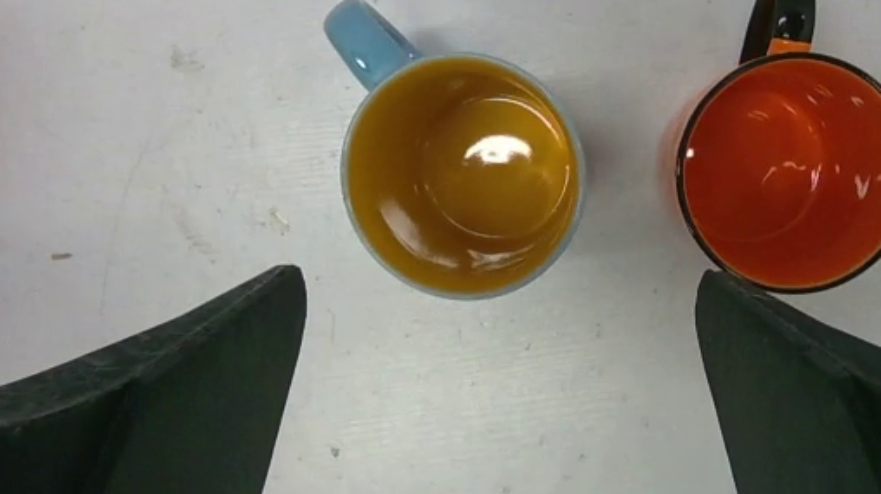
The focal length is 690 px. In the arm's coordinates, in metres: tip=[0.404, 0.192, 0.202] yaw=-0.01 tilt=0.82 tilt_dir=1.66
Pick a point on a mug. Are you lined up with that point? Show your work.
Mug: pixel (460, 162)
Spot straight below the gripper: (546, 213)
Offset right in the image ≈ -0.043 m
Offset up in the image ≈ 0.026 m
Image right, in the arm's axes = (cos(yaw), sin(yaw)) = (cos(-0.01), sin(-0.01)) = (1.000, -0.010)
Image up, in the arm's axes = (-sin(yaw), cos(yaw)) = (0.010, 1.000)
Move = offset right × image right + offset up × image up = -0.043 × (1.000, -0.010) + 0.026 × (0.010, 1.000) = (-0.043, 0.026) m
Goal = tip + move = (0.404, 0.192) + (-0.043, 0.026) = (0.361, 0.218) m
Distance to move = √((-0.043)² + 0.026²) = 0.050 m
Lined up (within 0.02 m)? 0.050 ≥ 0.02, so no
